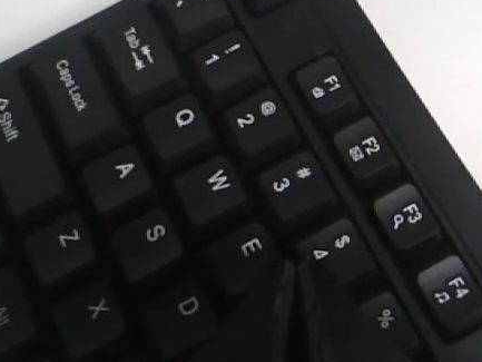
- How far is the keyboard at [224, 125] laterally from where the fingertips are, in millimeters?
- 17mm to the left
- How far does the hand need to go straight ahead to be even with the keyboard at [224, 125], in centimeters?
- About 3.2cm
